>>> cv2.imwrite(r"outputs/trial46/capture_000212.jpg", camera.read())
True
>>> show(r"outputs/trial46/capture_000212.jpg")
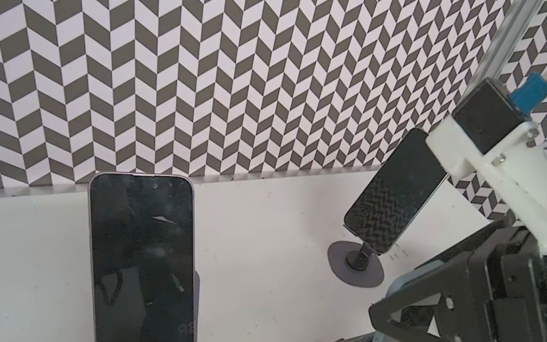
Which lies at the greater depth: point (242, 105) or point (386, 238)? Point (242, 105).
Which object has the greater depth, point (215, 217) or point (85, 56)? Point (215, 217).
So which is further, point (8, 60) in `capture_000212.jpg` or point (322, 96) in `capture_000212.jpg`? Point (322, 96) in `capture_000212.jpg`.
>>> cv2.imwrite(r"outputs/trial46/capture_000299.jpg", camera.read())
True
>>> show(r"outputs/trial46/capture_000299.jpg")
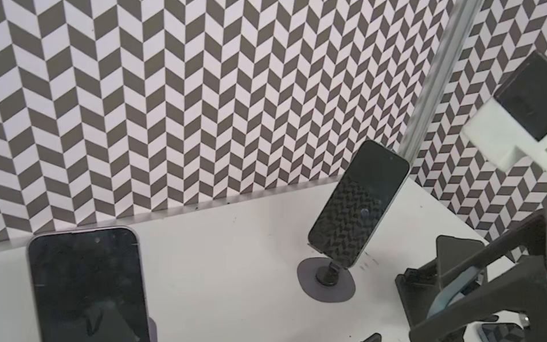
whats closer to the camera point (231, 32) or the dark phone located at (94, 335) The dark phone located at (94, 335).
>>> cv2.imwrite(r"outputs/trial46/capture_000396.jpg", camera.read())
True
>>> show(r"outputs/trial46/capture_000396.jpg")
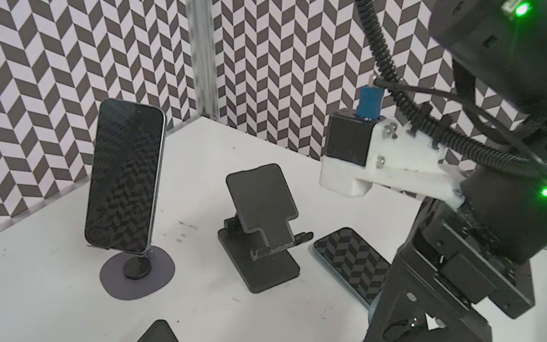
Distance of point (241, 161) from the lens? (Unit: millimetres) 683 millimetres.
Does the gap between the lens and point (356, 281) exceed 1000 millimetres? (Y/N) N.
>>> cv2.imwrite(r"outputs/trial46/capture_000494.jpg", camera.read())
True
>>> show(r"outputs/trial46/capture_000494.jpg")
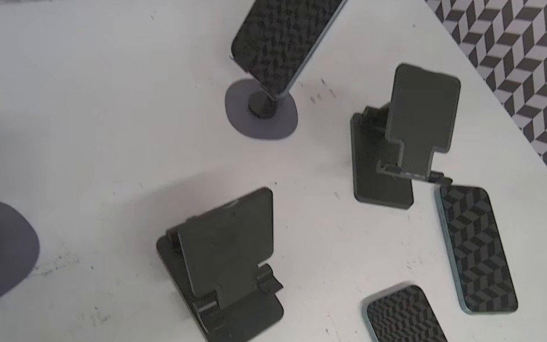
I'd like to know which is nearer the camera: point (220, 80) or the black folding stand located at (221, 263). The black folding stand located at (221, 263).
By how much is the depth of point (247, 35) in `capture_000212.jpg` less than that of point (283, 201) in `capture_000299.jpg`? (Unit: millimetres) 140 millimetres.
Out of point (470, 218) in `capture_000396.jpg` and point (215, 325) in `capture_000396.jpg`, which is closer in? Point (470, 218) in `capture_000396.jpg`.
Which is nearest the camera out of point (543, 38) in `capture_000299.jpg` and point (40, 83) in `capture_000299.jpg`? Point (40, 83) in `capture_000299.jpg`.
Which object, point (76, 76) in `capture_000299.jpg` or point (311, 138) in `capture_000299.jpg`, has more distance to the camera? Point (311, 138) in `capture_000299.jpg`.
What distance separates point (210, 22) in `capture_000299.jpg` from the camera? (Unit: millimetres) 514 millimetres.
